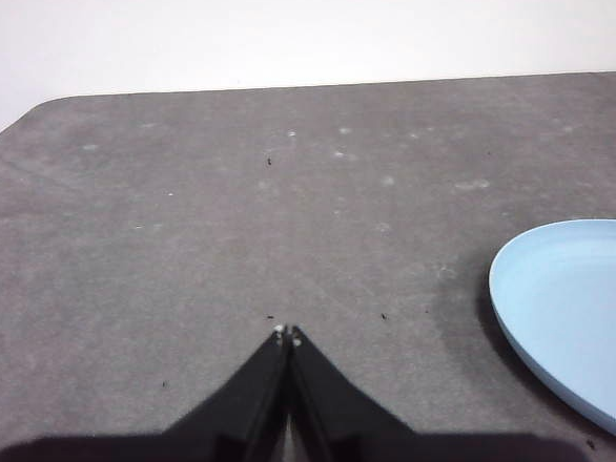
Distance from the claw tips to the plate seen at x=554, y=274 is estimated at 10.8 in.
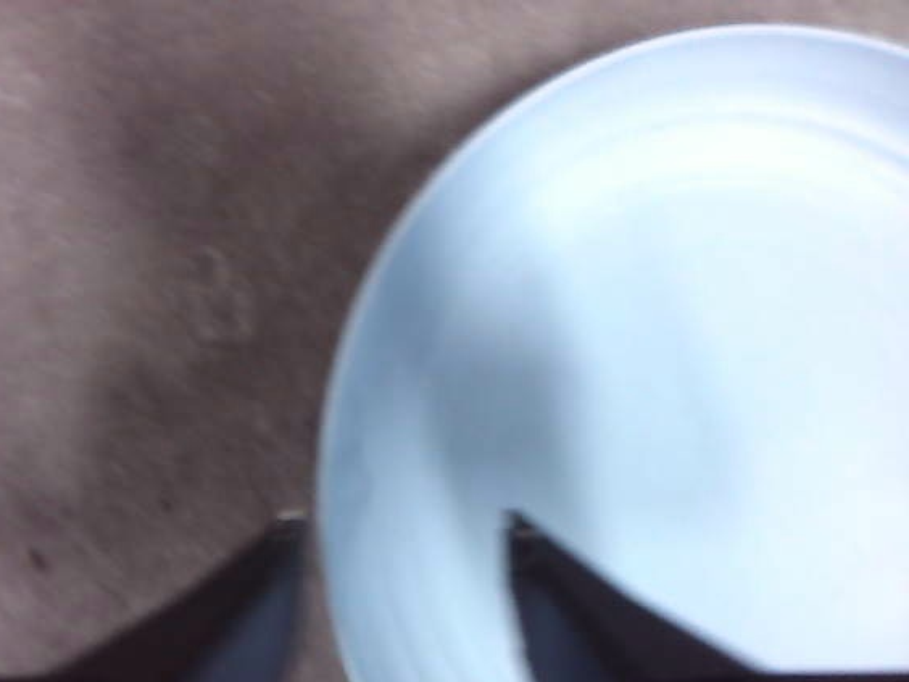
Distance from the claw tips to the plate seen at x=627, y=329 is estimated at 3.5 in.
